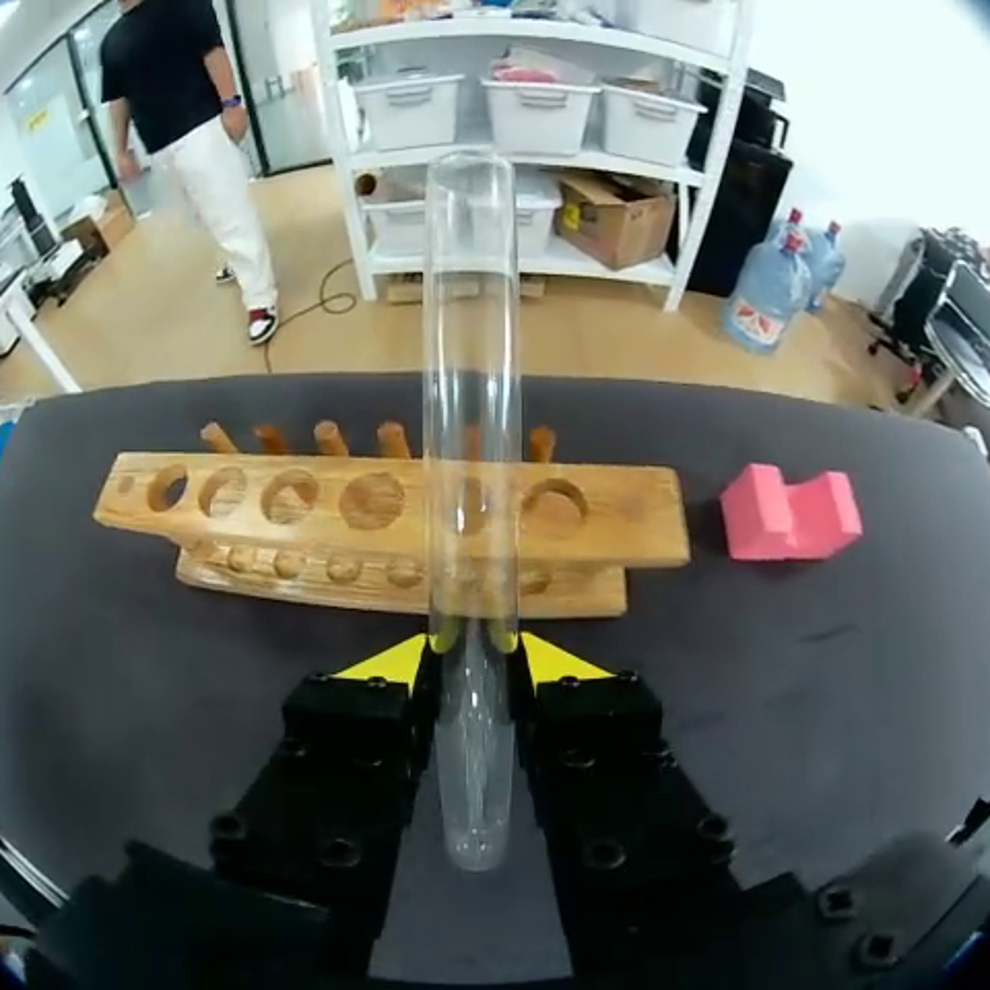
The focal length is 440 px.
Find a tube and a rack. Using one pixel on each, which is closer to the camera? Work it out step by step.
Tube: pixel (469, 289), depth: about 9.0 cm
Rack: pixel (355, 155), depth: about 99.1 cm
Compare the depths: 9.0 < 99.1
Answer: tube
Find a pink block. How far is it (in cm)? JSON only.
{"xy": [776, 520], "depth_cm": 18.9}
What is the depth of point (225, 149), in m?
0.898
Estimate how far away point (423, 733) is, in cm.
8.3
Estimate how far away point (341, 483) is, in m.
0.143
